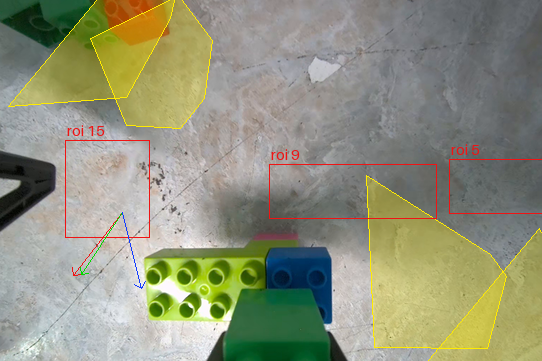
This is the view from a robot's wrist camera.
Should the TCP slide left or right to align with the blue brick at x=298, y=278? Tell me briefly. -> Confirmed: right.
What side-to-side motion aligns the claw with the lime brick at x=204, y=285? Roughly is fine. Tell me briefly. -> About 36 millimetres to the left, I think.
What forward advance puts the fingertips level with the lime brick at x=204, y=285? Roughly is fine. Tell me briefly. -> Approx. 33 millimetres.
